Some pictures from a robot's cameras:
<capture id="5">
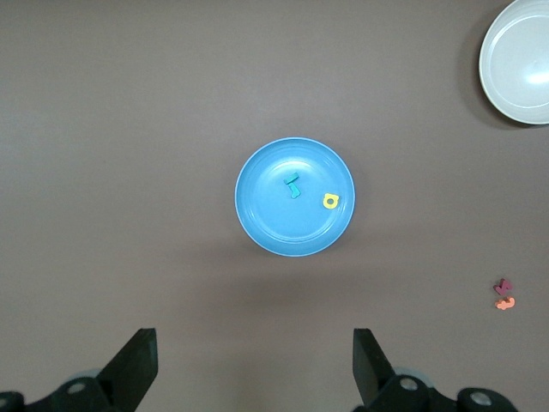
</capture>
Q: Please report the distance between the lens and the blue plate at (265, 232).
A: 22.5 in
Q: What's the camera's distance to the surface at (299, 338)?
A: 24.0 in
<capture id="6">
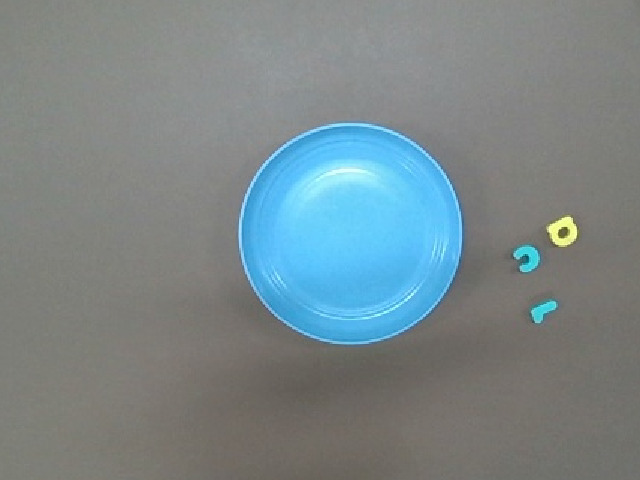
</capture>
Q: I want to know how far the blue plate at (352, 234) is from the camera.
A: 21.0 in
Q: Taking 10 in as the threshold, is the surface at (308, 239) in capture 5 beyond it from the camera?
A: Yes
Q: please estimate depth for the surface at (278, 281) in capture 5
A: 23.4 in
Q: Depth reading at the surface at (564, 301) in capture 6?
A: 21.3 in
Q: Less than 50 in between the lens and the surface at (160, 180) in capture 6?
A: Yes
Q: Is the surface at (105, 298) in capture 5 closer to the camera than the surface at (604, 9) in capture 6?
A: No
